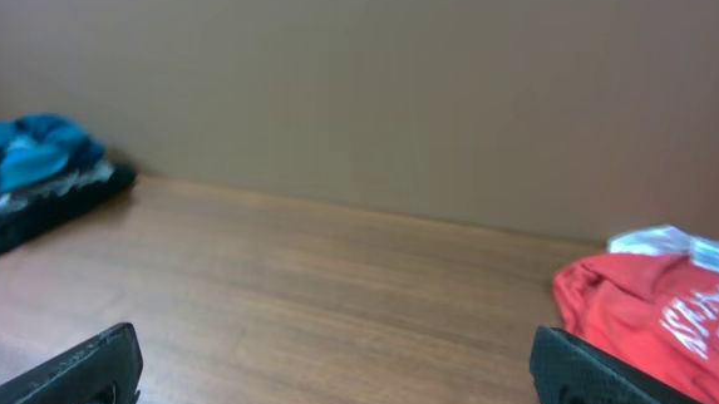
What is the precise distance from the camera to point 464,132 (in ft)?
1.764

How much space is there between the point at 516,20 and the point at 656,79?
0.164 meters

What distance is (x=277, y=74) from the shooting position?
22.59 inches

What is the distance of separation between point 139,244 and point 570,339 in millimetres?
577

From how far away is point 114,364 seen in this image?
82 mm

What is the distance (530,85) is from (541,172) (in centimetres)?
11.5

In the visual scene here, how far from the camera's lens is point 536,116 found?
502 millimetres

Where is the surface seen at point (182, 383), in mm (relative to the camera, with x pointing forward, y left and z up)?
(354, 156, -160)

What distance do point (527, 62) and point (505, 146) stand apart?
106 millimetres

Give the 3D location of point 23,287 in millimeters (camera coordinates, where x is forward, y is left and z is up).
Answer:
(464, 398, -102)

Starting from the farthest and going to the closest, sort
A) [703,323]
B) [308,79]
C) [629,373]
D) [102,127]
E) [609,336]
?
[102,127], [308,79], [703,323], [609,336], [629,373]

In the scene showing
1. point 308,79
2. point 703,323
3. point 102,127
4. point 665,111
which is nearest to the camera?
point 703,323

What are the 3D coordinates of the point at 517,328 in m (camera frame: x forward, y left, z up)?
(0.419, -0.160, -0.128)

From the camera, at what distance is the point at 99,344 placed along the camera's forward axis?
7.8 cm

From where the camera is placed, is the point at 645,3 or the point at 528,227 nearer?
the point at 645,3

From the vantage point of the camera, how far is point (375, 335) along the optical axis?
0.407m

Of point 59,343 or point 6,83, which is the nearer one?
point 59,343

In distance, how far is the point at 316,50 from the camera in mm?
541

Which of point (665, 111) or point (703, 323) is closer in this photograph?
point (703, 323)

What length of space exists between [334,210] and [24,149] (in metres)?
0.453

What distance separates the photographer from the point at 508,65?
484 millimetres

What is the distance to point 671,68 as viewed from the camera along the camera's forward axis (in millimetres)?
441

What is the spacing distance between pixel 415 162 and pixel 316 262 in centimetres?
19.9
